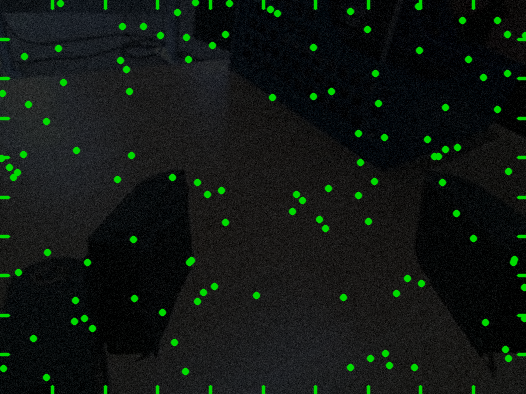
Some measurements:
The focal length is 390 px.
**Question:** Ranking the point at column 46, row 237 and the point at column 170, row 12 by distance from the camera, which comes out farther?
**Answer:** Probably the point at column 170, row 12.

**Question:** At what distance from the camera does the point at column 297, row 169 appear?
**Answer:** 352 mm from the camera.

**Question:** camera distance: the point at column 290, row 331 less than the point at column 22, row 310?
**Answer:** no

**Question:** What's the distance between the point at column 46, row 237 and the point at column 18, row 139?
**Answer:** Somewhere around 116 mm.

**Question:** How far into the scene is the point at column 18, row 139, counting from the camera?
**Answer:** Somewhere near 315 mm.

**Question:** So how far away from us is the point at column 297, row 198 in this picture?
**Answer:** The depth is 318 mm.

